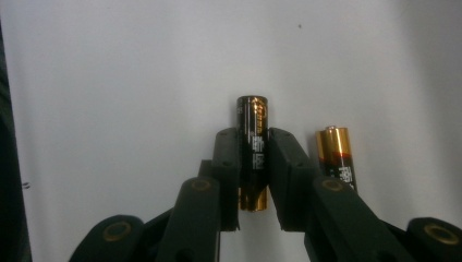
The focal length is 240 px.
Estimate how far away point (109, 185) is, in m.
0.107
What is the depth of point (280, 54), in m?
0.117
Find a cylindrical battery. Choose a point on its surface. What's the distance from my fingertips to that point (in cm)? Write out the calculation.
Where the fingertips would meet: pixel (249, 144), depth ≈ 11.2 cm
Cylindrical battery: pixel (252, 104), depth ≈ 8.8 cm
Ahead = object depth - fingertip depth = 8.8 - 11.2 = -2.4 cm
Right of the fingertips ≈ -0.1 cm
Down from the fingertips ≈ -1.6 cm
Straight-line distance = √(ahead² + right² + down²) = √((-2.4)² + (-0.1)² + (-1.6)²) = 2.9 cm
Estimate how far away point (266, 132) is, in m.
0.090
